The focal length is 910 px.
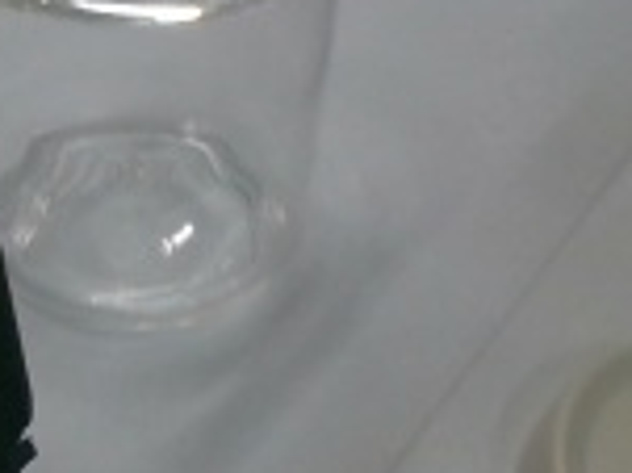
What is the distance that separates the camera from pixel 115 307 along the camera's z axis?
0.732 ft

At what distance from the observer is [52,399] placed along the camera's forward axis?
20.6 centimetres

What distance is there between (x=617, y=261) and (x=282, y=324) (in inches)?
3.93

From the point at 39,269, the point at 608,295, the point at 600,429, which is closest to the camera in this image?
the point at 600,429

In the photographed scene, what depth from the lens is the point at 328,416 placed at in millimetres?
210

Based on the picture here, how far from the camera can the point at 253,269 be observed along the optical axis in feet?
0.766

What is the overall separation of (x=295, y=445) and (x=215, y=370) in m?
0.027

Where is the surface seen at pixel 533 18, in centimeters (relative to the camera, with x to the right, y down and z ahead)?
(8.1, -8.0, 33.8)

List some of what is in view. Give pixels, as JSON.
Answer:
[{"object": "jar", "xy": [110, 60]}]

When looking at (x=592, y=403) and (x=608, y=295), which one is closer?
(x=592, y=403)

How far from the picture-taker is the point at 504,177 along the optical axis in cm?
27.5

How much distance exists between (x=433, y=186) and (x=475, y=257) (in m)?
0.029

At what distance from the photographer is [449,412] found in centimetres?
21.3

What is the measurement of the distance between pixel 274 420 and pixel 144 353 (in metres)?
0.035

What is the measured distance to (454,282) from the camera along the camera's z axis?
9.57 inches

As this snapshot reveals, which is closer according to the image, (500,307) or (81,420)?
(81,420)

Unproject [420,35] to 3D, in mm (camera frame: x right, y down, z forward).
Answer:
(37, -69, 322)

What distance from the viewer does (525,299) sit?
242 mm
